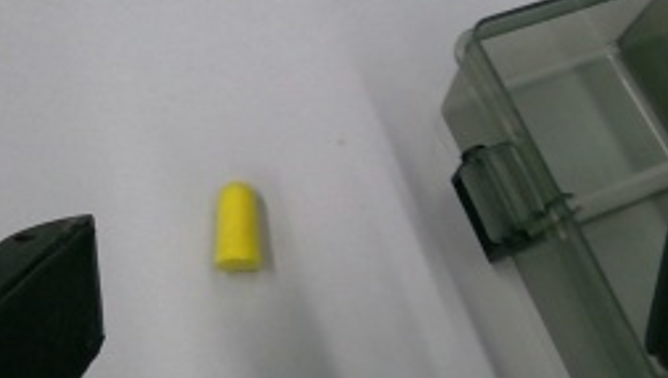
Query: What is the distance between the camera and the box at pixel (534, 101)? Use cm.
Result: The camera is 18.1 cm from the box at pixel (534, 101).
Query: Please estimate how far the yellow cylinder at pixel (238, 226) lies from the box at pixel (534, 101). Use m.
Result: Roughly 0.099 m.
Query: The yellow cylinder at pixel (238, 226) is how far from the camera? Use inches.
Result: Approximately 6.1 in.
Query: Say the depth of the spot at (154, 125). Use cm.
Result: It's about 17.5 cm away.
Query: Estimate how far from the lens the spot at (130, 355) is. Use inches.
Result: The depth is 6.0 in.
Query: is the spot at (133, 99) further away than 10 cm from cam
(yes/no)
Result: yes
